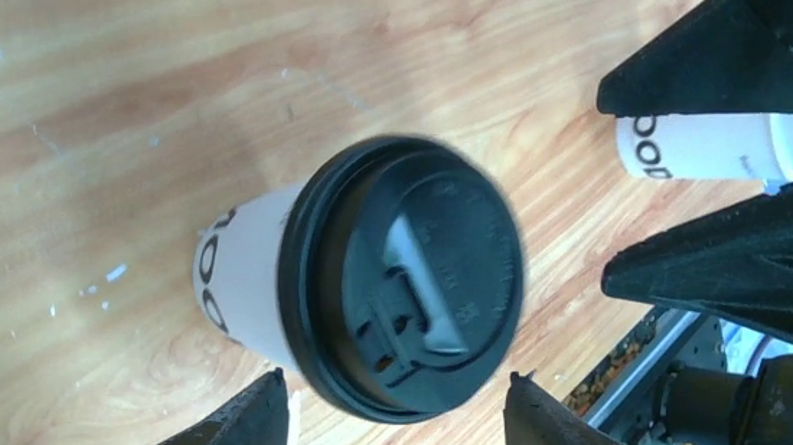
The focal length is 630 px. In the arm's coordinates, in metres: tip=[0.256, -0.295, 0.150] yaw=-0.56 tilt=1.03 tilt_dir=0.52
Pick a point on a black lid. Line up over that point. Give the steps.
Black lid: at (401, 249)
Where the gripper would land: (331, 374)
Offset right in the image ≈ 0.020 m
Offset up in the image ≈ 0.035 m
Image right, in the arm's axes = (cos(yaw), sin(yaw)) = (cos(-0.56), sin(-0.56)) = (0.847, -0.531)
Image up, in the arm's axes = (-sin(yaw), cos(yaw)) = (0.531, 0.847)
Move = offset right × image right + offset up × image up = 0.020 × (0.847, -0.531) + 0.035 × (0.531, 0.847) = (0.036, 0.019) m
New position = tip + move = (0.256, -0.295) + (0.036, 0.019) = (0.292, -0.276) m
Distance to move = √(0.036² + 0.019²) = 0.041 m
Lined up to begin with (within 0.02 m)? 0.041 ≥ 0.02, so no
